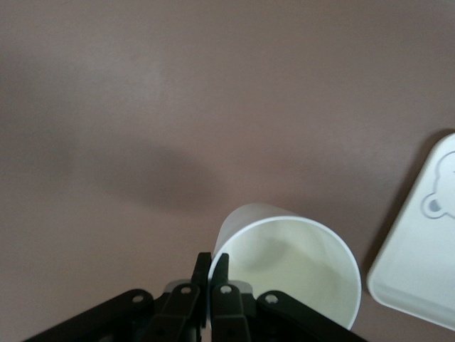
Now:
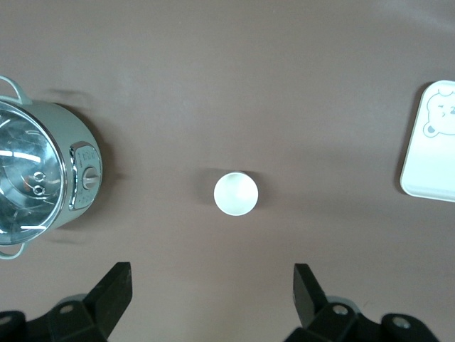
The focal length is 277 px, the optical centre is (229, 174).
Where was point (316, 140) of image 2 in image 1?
[248, 181]
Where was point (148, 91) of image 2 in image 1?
out of view
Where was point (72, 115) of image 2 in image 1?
out of view
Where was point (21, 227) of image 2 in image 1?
out of view
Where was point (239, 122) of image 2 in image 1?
[126, 125]
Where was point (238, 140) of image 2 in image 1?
[120, 154]
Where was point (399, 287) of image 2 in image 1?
out of view
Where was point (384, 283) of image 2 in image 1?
out of view
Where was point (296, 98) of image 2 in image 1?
[227, 105]
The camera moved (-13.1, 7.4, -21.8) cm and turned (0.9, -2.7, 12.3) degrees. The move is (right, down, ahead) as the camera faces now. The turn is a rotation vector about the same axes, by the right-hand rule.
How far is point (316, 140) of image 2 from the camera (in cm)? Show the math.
Same point in image 1: (248, 181)
Lens distortion: small
Without the rotation = (248, 181) rotated by (-0.9, 2.7, -12.3) degrees = (263, 180)
Shift in x = 263 - 316 = -53 px
Pixels from centre = 263 - 229 = 34 px
Depth = (focal length * move right - pixels from centre * move ahead) / shift = (277 * (-13.1) - 34 * (-21.8)) / (-53) = (-3628.7 - (-741.2)) / (-53) = -2887.5 / (-53) = 54.5 cm
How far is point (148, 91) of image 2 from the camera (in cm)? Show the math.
Same point in image 1: out of view, so can't triangulate
Depth by eye: about 53.6 cm
